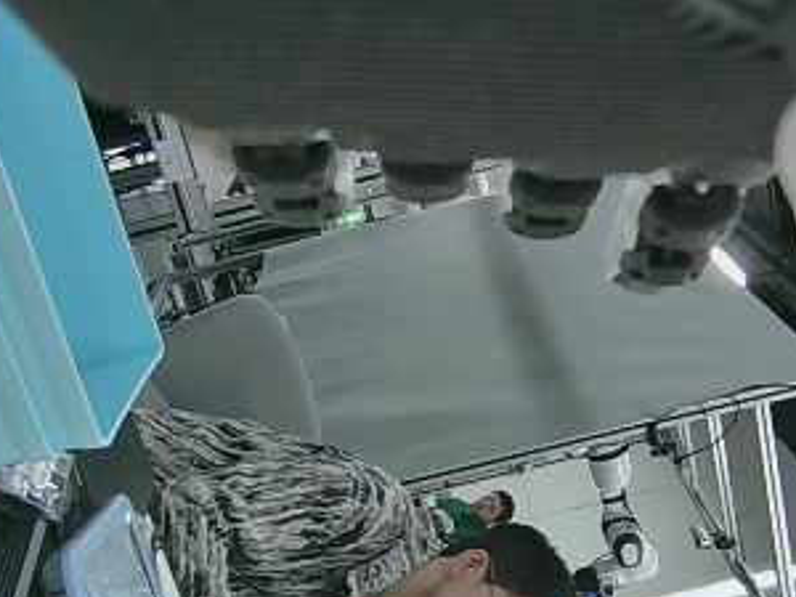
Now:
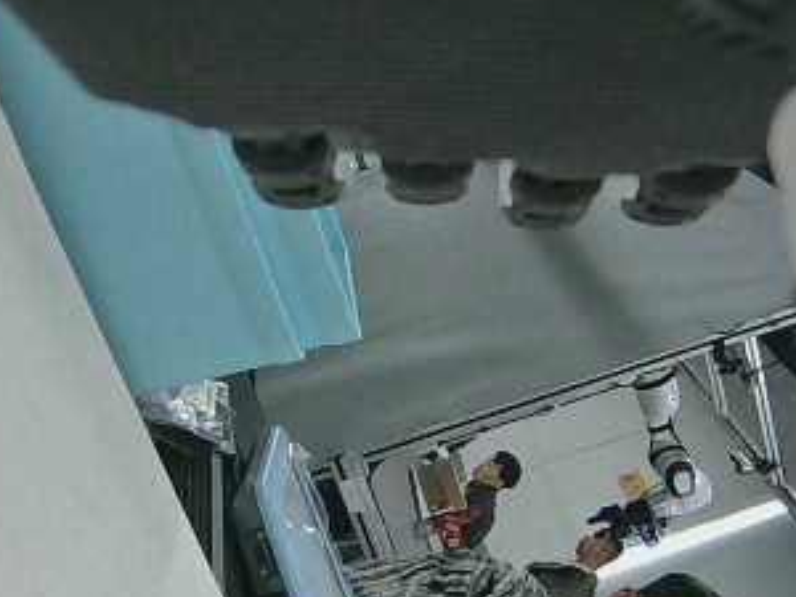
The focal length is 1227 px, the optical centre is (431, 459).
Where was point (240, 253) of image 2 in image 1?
[0, 370]
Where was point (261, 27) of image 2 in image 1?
on the gripper
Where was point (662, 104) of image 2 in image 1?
on the gripper
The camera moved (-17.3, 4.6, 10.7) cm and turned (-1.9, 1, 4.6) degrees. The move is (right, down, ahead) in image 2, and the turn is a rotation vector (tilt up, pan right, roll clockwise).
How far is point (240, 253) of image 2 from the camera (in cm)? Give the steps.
In image 1: (0, 370)
Lens distortion: small
With the camera's turn undone = (0, 370) rotated by (1.9, -1, -4.6) degrees = (-33, 364)
Disparity in x = -33 - 240 = -273 px
Pixels from centre = -33 - 431 = -464 px
Depth = (focal length · move right - pixels from centre · move ahead) / disparity = (1227 · (-17.3) - (-464) · 10.7) / (-273) = (-21227.1 - (-4964.8)) / (-273) = -16262.3 / (-273) = 59.6 cm
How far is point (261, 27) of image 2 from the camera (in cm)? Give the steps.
In image 1: it moves with the camera, so can't triangulate
Depth by eye ≈ 8.1 cm
